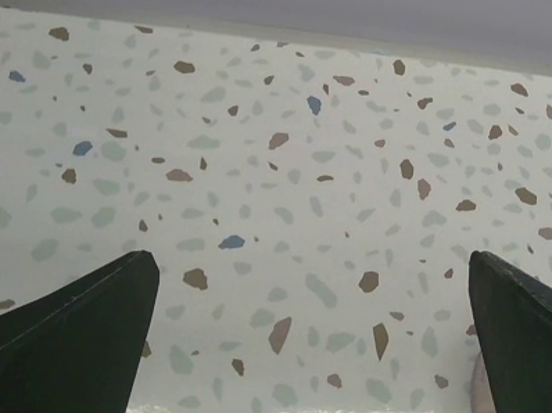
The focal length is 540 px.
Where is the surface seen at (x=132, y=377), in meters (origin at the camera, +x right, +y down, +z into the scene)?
(-0.034, 0.041, 0.137)

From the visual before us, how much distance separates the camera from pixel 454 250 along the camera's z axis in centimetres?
43.7

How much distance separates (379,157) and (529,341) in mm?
381

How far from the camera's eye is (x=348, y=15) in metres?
0.53

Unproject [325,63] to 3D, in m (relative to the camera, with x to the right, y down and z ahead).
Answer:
(0.048, -0.140, 0.518)

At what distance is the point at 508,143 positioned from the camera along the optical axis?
0.49 m

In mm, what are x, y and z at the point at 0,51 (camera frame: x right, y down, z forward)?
(-239, -136, 492)

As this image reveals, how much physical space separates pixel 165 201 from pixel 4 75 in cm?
18.5

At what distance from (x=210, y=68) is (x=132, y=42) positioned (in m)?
0.08

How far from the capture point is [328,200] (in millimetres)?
449

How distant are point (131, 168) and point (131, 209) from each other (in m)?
0.04

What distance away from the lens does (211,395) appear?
375 millimetres

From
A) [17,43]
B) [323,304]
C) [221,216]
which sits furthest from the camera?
[17,43]

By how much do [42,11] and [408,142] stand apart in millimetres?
361

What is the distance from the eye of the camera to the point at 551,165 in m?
0.48

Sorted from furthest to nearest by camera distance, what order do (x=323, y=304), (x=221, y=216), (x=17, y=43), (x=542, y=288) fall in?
(x=17, y=43)
(x=221, y=216)
(x=323, y=304)
(x=542, y=288)

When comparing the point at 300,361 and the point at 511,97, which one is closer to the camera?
the point at 300,361

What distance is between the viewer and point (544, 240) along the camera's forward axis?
44.7 cm

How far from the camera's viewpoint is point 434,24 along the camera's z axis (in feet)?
1.73

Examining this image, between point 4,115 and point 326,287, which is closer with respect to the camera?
point 326,287

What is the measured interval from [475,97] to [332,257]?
9.09 inches

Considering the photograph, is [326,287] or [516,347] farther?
[326,287]

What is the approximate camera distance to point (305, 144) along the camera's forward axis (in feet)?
1.55
